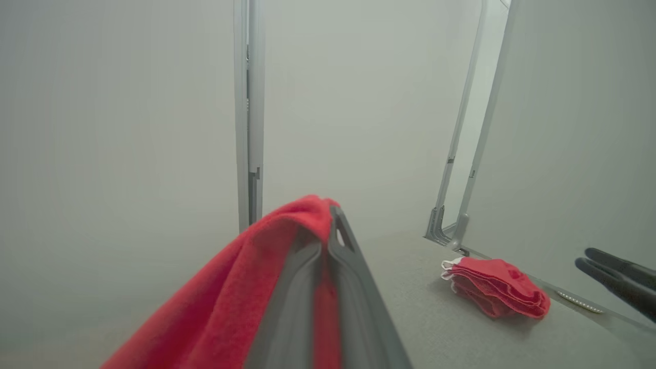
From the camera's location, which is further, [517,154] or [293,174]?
[517,154]

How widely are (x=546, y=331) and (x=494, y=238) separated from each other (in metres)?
0.790

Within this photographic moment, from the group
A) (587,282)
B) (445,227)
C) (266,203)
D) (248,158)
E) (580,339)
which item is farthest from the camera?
(445,227)

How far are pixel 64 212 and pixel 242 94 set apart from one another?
1.395 ft

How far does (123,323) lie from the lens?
33.8 centimetres

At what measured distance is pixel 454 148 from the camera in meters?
1.206

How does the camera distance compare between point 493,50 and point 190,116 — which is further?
point 493,50

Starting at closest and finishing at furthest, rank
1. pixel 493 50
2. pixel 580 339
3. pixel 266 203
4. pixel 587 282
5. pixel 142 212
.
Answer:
1. pixel 580 339
2. pixel 142 212
3. pixel 266 203
4. pixel 587 282
5. pixel 493 50

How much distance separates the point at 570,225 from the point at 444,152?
0.551m

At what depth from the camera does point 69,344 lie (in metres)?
0.294

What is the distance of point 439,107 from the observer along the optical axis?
41.86 inches

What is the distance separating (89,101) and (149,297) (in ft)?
1.441

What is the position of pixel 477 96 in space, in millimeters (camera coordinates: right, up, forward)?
(671, 454, 1109)

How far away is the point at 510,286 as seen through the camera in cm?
36.9

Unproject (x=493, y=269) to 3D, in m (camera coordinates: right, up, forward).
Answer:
(0.283, -0.126, 0.423)

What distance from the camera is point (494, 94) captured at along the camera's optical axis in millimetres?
1025

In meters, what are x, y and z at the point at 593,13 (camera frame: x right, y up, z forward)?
(0.864, 0.599, 0.745)

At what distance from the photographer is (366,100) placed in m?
0.824

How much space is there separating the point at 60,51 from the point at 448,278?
0.763 m

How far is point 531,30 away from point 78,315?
1.609 metres

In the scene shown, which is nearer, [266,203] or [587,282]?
[266,203]

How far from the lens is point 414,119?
99.1cm

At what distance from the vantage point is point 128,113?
1.540ft
